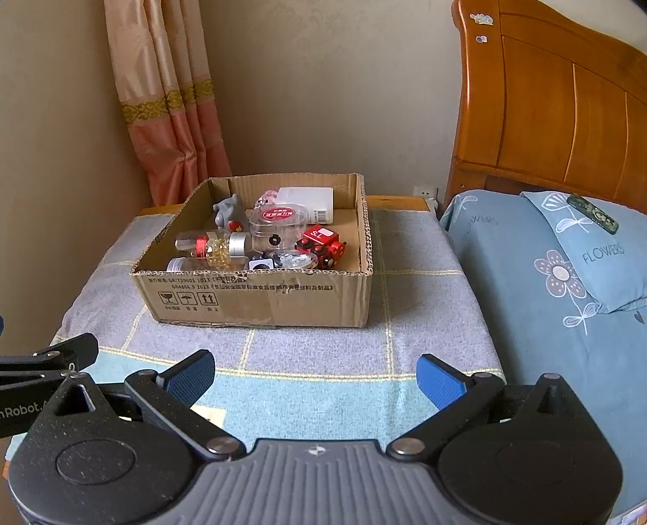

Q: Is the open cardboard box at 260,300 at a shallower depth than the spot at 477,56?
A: Yes.
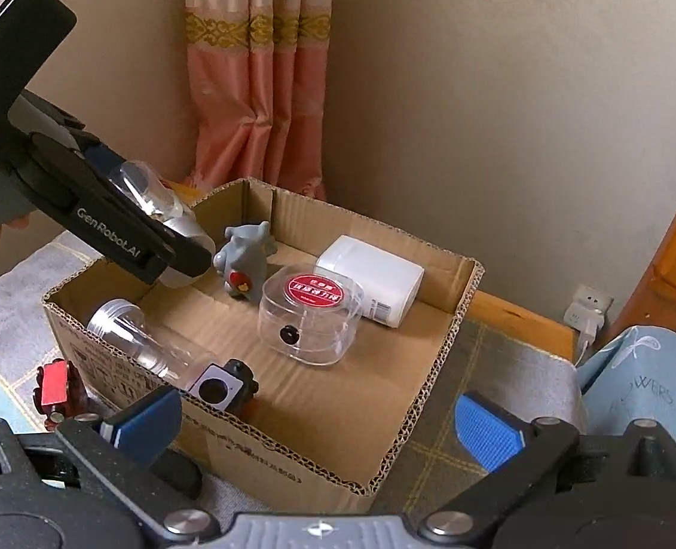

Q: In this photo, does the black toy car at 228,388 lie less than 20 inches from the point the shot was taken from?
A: Yes.
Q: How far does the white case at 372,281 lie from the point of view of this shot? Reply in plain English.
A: About 14.8 inches from the camera.
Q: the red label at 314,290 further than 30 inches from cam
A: No.
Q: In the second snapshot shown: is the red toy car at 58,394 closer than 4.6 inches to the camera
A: No.
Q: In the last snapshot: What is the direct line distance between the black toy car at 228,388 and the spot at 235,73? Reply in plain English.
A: I get 22.9 inches.
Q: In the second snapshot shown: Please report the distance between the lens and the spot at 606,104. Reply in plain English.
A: The spot at 606,104 sits about 27.0 inches away.
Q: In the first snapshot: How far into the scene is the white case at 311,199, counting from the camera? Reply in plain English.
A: I'd estimate 17.8 inches.
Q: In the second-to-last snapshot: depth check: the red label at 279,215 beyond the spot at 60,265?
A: No.
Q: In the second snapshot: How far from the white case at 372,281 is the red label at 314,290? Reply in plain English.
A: Estimated: 2.2 inches.
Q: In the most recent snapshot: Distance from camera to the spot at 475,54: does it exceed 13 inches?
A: Yes.
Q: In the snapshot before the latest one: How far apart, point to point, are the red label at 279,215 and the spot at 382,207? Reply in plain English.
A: 8.3 inches or so.
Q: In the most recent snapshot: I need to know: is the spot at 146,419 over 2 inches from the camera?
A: Yes.
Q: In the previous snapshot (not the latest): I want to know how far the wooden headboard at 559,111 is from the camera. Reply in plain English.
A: The camera is 25.0 inches from the wooden headboard at 559,111.
